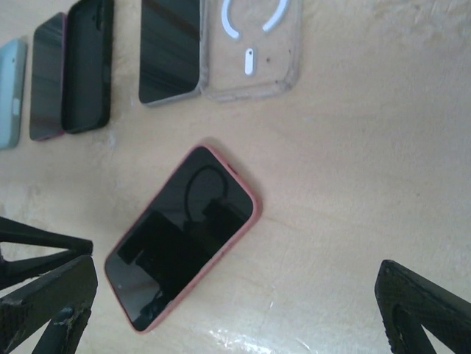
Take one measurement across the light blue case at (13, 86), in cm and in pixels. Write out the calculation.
Actual size ≈ 15.2 cm
Edge pixels: (13, 40), (13, 147)
Apparent size = 147 − 40 = 107 px
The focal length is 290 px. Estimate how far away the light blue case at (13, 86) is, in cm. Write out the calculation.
Depth = focal length × actual size ÷ apparent size = 290 × 15.2 ÷ 107 = 41.2 cm
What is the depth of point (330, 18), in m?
0.18
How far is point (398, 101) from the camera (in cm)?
16.0
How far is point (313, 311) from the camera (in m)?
0.17
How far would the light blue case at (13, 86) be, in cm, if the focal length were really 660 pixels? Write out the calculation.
Depth = focal length × actual size ÷ apparent size = 660 × 15.2 ÷ 107 = 93.8 cm
